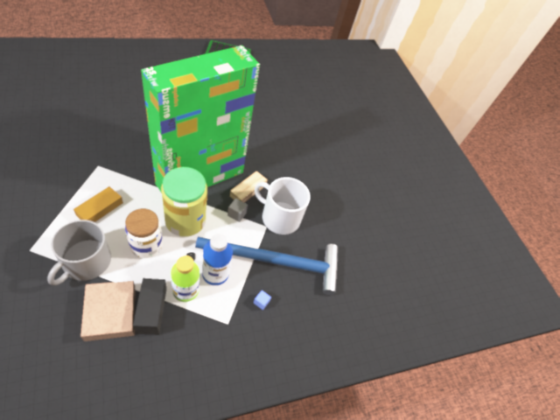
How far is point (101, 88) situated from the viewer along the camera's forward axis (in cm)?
107.5

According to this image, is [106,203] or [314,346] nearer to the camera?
[314,346]

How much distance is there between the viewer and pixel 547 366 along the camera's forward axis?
1675mm

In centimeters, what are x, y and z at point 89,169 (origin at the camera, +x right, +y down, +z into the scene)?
(-43.9, -9.4, 92.1)

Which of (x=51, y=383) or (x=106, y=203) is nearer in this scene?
(x=51, y=383)

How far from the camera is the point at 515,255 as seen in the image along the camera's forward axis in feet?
3.28

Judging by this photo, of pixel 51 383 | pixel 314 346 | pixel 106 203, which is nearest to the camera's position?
pixel 51 383

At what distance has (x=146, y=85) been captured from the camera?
0.69m

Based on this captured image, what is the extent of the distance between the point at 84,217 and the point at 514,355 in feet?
5.69

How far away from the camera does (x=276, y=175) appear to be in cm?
100.9

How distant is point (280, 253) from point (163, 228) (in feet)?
0.85

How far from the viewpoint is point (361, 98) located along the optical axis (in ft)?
4.10

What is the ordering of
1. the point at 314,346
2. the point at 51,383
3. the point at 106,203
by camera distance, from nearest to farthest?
the point at 51,383
the point at 314,346
the point at 106,203

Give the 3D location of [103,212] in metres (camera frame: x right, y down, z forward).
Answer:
(-0.375, 0.005, 0.849)

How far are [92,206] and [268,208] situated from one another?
14.60 inches

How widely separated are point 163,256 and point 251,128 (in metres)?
0.44

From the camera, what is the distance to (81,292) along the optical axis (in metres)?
0.76

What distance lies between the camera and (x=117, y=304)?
2.394 ft

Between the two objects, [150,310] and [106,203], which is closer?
[150,310]

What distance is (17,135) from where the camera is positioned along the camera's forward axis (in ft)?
3.08

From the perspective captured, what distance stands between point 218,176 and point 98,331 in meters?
0.42

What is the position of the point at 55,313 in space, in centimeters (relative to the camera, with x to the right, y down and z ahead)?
(-41.0, 19.0, 73.0)

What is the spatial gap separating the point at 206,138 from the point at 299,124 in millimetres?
392
